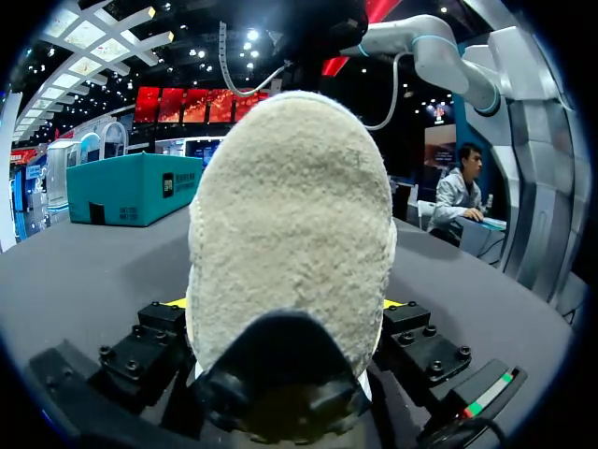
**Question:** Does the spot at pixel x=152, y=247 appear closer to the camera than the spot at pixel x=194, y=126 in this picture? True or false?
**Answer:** true

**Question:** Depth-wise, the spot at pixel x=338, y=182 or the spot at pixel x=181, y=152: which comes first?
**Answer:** spot at pixel x=338, y=182

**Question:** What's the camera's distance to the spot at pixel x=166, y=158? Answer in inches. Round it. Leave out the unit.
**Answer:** 14

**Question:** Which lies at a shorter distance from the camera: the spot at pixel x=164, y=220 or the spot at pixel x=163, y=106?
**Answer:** spot at pixel x=164, y=220

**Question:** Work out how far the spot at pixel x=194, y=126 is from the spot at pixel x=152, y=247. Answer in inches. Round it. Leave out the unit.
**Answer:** 225

